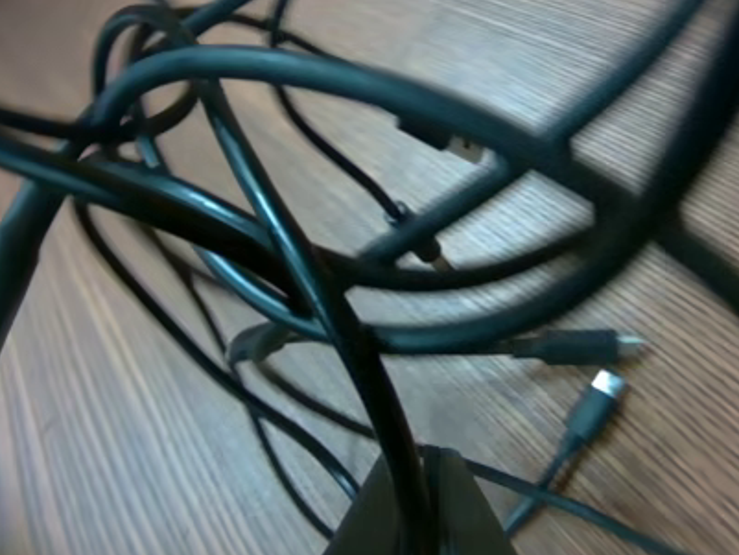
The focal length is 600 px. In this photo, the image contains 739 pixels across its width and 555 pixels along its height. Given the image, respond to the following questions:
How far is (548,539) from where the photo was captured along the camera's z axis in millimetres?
184

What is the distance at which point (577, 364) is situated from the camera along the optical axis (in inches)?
7.65

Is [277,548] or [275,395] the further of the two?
[275,395]

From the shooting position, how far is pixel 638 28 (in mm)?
221

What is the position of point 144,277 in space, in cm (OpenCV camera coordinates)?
(-12.2, 0.0, 34.0)

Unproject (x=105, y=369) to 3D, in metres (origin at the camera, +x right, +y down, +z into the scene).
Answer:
(-0.139, 0.049, 0.333)

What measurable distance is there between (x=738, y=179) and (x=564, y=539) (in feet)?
0.42

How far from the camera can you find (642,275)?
19.2 cm

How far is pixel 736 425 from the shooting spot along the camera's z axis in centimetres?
16.4

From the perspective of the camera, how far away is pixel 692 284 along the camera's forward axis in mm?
182

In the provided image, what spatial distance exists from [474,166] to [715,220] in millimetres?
95

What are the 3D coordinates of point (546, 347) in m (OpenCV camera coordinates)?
(0.060, 0.024, 0.199)

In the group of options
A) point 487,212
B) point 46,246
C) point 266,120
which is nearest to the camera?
point 487,212

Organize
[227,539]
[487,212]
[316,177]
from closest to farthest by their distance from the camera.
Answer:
[487,212]
[227,539]
[316,177]

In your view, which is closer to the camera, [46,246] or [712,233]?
[712,233]

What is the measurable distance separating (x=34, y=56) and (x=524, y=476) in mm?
540

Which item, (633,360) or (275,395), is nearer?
(633,360)

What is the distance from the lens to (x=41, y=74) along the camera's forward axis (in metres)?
0.51

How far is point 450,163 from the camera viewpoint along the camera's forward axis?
250 millimetres

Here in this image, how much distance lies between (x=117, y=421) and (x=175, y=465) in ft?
0.17

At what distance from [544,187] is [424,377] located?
8.5 cm

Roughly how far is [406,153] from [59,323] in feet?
0.79

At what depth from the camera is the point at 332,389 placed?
247mm
